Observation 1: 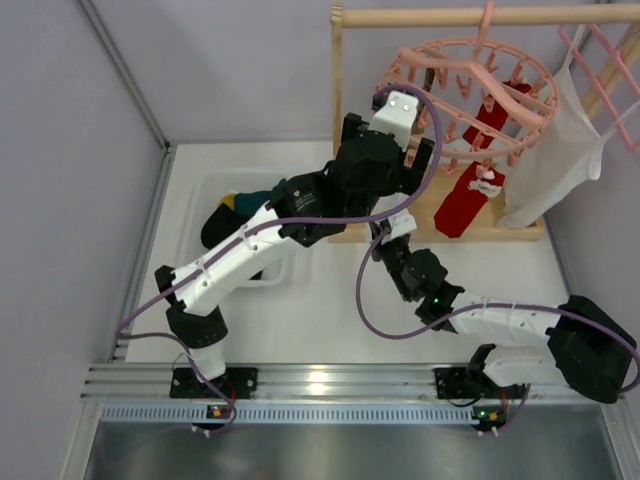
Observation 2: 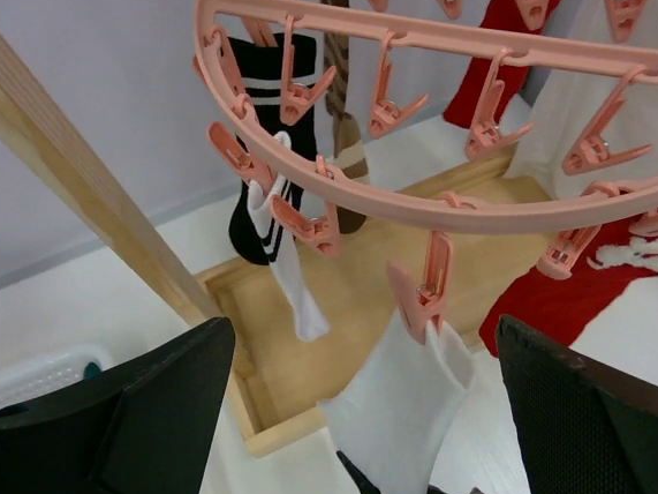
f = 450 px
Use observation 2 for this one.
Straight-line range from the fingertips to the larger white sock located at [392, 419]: 0.14 m.
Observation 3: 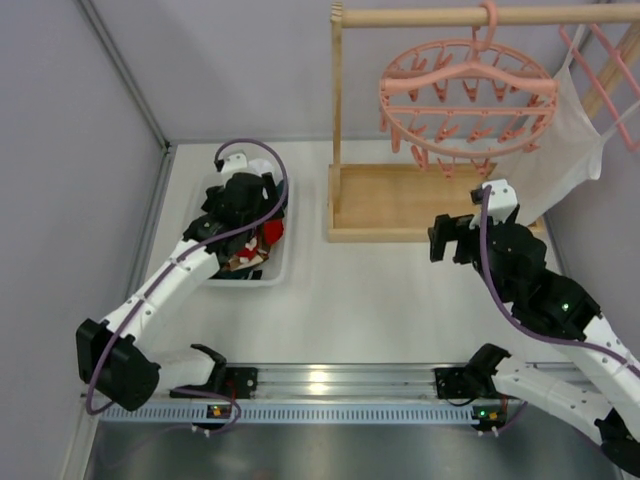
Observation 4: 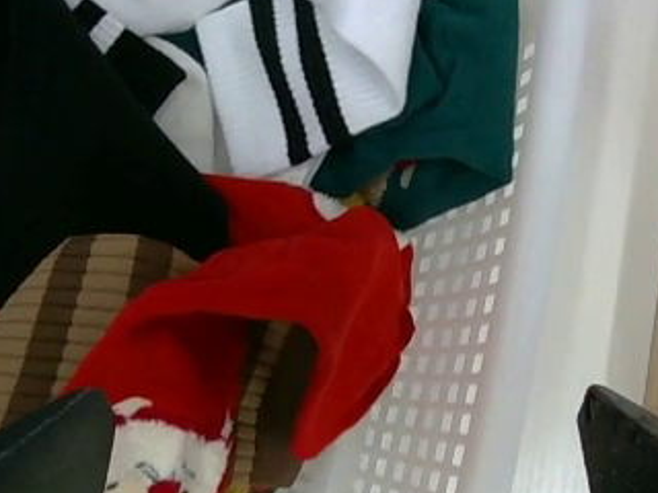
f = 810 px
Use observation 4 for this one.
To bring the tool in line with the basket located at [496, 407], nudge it right.
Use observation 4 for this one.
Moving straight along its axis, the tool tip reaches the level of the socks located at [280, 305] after 0.06 m.
